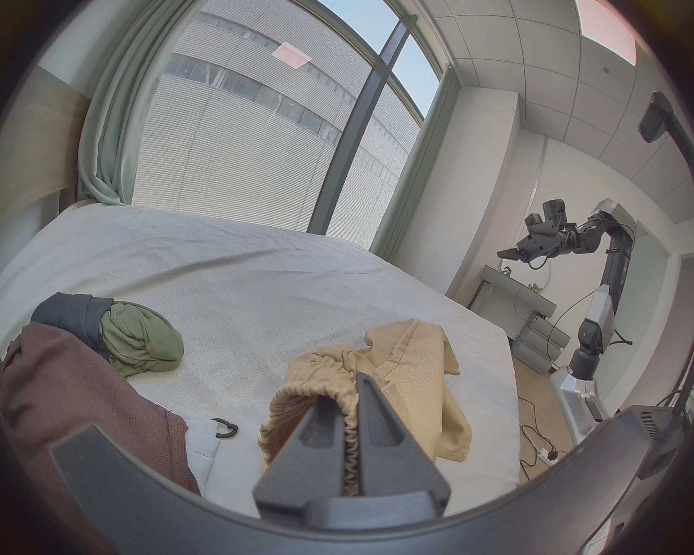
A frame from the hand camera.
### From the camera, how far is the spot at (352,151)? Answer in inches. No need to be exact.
51 in

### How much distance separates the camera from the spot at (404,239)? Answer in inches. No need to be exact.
86 in

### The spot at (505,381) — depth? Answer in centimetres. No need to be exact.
42 cm

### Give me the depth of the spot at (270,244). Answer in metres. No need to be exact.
0.77 m

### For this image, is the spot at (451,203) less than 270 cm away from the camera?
yes

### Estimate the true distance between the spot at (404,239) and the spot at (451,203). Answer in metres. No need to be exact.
0.69 m

